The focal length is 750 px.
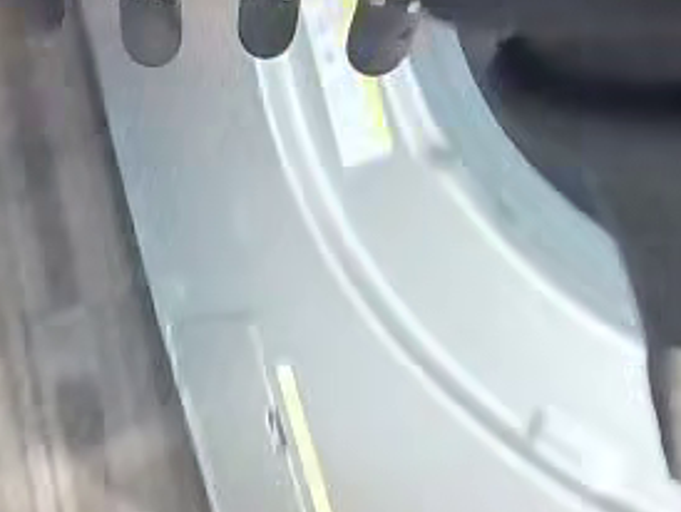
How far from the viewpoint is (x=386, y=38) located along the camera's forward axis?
155 millimetres

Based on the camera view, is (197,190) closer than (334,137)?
No

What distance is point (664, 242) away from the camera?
0.070 meters

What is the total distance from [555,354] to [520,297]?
25 mm

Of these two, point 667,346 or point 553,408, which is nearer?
point 667,346

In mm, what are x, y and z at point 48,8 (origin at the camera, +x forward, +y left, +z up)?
(149, 62, 52)

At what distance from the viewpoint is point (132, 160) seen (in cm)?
50.9

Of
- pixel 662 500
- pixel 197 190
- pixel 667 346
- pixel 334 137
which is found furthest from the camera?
pixel 197 190

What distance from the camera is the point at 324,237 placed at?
15.48 inches

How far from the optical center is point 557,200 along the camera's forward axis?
294 mm

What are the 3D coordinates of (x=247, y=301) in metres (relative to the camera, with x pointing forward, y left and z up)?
(0.461, 0.058, -0.027)

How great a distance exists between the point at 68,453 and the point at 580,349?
31.5 cm

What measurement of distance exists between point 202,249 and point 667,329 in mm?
424

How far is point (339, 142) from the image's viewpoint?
1.203 feet

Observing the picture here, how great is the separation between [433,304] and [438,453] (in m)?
0.074

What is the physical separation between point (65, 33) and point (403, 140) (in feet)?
0.935

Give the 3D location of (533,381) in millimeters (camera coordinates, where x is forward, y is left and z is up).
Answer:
(323, -77, -50)

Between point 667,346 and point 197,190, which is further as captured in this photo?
point 197,190

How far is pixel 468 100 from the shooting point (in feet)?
1.021

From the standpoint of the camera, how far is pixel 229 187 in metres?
0.447

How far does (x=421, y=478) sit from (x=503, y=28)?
344 millimetres

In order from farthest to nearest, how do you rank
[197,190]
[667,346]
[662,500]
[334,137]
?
[197,190] → [334,137] → [662,500] → [667,346]

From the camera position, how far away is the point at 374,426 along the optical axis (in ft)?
1.322
